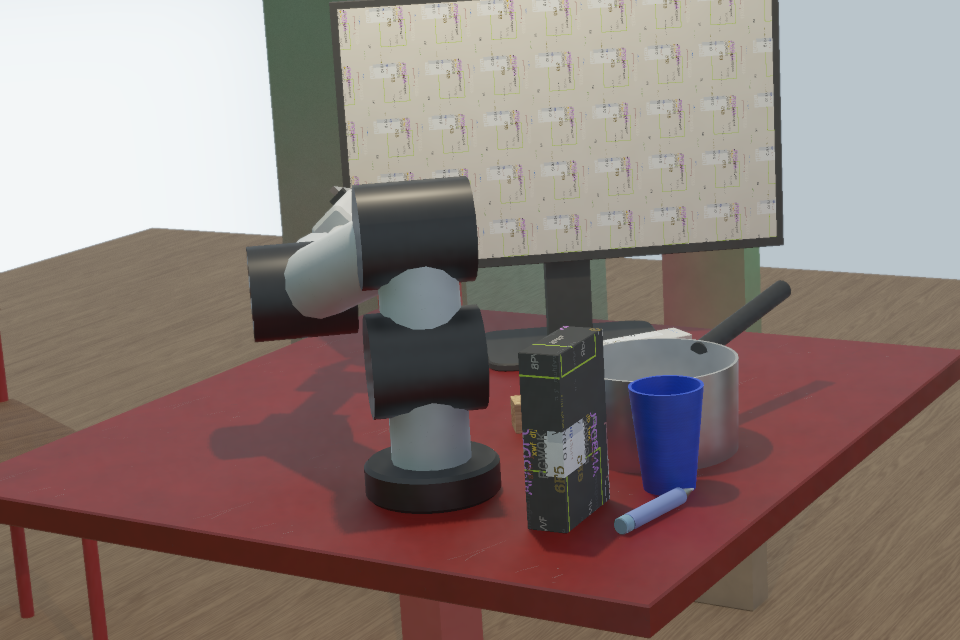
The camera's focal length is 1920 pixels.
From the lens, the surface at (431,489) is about 6.0 feet away.
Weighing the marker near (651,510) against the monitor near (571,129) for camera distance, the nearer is the marker.
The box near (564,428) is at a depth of 5.7 feet.
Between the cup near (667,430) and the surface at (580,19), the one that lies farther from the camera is the surface at (580,19).
